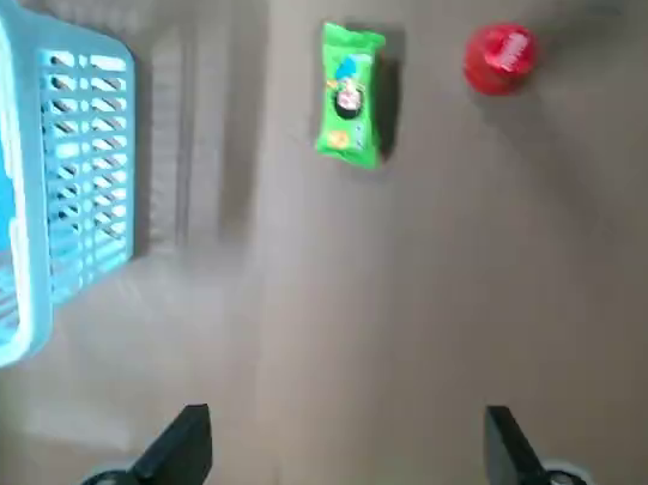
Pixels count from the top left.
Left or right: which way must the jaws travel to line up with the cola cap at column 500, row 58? For the cola cap at column 500, row 58, it's right.
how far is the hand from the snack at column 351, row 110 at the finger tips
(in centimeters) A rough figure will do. Roughly 34 cm.
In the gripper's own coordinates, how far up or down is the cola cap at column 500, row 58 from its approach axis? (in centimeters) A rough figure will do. Move 15 cm up.
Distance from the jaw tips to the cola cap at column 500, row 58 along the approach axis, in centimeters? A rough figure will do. About 13 cm.
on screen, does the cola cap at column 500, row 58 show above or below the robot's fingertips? The cola cap at column 500, row 58 appears above the robot's fingertips in the camera image.
